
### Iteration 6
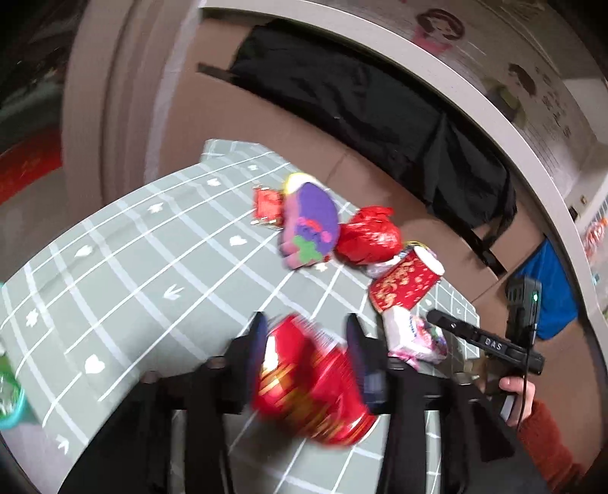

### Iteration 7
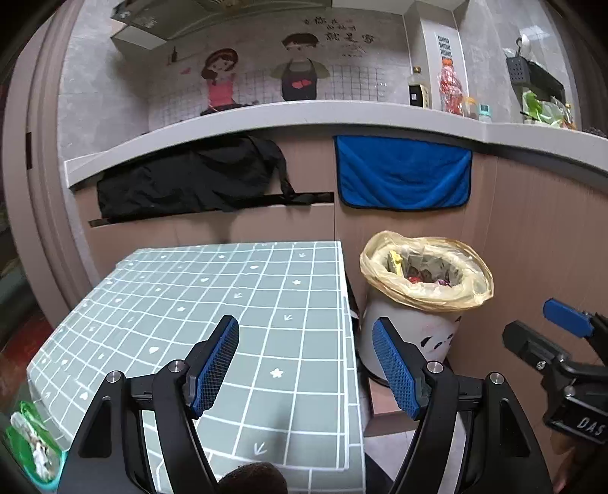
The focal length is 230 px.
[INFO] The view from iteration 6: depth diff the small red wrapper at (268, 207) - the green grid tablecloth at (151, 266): 12.6 centimeters
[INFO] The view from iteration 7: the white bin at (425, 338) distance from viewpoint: 38.4 centimeters
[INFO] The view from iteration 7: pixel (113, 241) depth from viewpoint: 62.0 centimeters
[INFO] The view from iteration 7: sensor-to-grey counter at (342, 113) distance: 42.2 centimeters
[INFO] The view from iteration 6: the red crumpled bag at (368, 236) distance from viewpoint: 27.7 centimeters
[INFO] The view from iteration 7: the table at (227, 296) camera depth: 39.1 centimeters
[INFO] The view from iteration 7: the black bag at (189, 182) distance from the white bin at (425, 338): 62.8 centimeters
